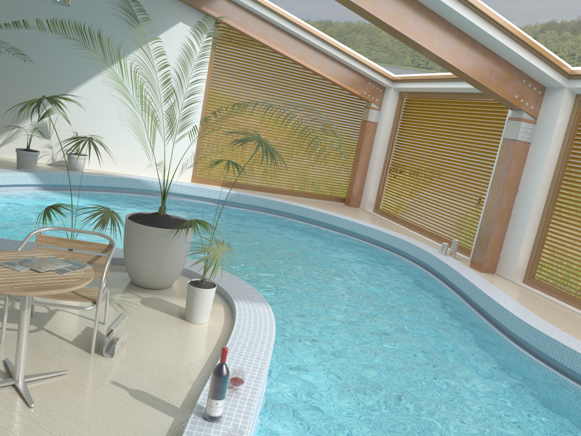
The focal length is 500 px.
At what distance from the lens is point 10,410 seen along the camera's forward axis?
2755mm

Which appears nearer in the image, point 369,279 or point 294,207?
point 369,279

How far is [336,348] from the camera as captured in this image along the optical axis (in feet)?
16.3

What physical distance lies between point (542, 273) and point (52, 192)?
13.1m

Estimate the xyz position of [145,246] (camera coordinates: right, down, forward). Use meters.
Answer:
(-1.34, 0.26, 4.65)

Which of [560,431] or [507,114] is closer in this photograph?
[560,431]

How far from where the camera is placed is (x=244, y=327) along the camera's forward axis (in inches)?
166

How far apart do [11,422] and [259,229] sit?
22.7ft

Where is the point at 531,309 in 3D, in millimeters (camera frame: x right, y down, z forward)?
(3214, 1212, 6698)

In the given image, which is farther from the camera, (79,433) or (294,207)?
(294,207)

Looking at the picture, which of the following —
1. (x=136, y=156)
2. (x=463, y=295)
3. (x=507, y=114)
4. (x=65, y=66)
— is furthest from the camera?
(x=136, y=156)

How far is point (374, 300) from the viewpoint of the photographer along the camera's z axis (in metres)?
6.66

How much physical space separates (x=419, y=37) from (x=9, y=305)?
5.87 meters

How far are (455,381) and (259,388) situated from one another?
7.54 ft

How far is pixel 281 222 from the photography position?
10.6 meters

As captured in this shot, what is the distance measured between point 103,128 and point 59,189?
1875 mm

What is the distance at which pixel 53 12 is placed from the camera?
393 inches

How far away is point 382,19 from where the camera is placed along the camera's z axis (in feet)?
21.9

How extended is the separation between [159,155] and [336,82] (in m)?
4.47

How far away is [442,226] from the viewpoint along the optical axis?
56.1 ft

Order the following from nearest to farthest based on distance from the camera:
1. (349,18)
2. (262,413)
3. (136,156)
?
1. (262,413)
2. (136,156)
3. (349,18)

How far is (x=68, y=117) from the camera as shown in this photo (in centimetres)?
1052

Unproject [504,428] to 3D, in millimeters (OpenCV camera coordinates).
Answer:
(1724, 1697, 4061)
